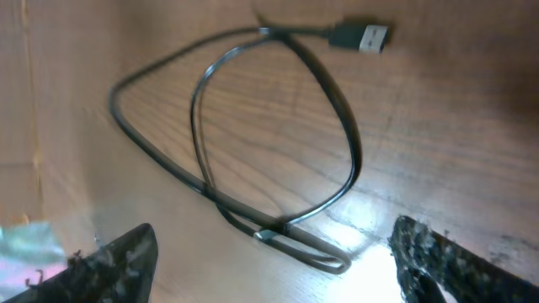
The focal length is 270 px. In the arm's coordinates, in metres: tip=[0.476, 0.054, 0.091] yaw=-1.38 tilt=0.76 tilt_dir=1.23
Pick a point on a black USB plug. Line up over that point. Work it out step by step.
Black USB plug: pixel (364, 38)
Going straight down, the gripper lands at: (366, 198)
Gap right in the image ≈ -0.003 m
Gap up in the image ≈ 0.096 m
Image right, in the arm's axes = (cos(yaw), sin(yaw)) = (cos(-1.38), sin(-1.38)) = (0.190, -0.982)
Image up, in the arm's axes = (-sin(yaw), cos(yaw)) = (0.982, 0.190)
Move = gap right × image right + gap up × image up = -0.003 × (0.190, -0.982) + 0.096 × (0.982, 0.190) = (0.094, 0.021) m
New position = tip + move = (0.476, 0.054) + (0.094, 0.021) = (0.570, 0.075) m
Length of the move = √(0.094² + 0.021²) = 0.096 m
Lined up before moving (within 0.02 m)? 0.096 ≥ 0.02, so no
